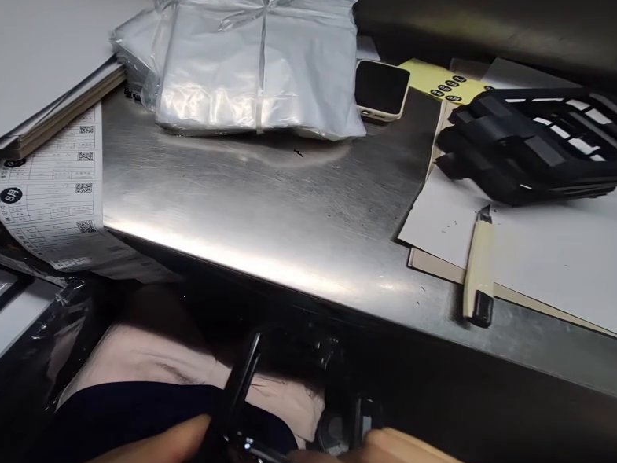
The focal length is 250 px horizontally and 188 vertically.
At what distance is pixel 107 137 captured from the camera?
0.210m

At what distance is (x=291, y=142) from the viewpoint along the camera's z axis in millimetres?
307

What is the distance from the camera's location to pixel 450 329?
244 mm

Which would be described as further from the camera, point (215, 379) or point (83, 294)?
point (215, 379)

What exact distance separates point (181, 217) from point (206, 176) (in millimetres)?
66

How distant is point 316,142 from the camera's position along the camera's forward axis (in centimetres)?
32.3

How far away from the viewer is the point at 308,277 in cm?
21.6

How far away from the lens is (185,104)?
238 mm

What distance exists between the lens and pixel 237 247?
20.4cm

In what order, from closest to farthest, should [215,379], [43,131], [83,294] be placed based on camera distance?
[43,131], [83,294], [215,379]

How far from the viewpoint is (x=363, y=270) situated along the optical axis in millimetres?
241

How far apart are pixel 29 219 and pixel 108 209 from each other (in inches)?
2.73

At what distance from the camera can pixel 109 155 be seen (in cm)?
19.9

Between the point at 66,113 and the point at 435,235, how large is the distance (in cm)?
37.6

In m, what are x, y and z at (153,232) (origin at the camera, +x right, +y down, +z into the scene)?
(-0.121, -0.001, 0.178)

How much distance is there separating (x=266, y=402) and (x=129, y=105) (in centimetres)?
55.7

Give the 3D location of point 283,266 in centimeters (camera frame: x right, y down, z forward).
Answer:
(-1.8, 3.8, 21.2)

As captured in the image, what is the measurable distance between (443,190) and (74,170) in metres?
0.364

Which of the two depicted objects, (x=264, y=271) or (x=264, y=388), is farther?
(x=264, y=388)

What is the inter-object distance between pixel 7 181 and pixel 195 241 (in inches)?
7.10

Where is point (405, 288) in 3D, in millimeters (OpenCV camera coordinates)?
(72, 63, 247)

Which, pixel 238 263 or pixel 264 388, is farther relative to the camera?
pixel 264 388

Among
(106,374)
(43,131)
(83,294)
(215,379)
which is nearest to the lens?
(43,131)
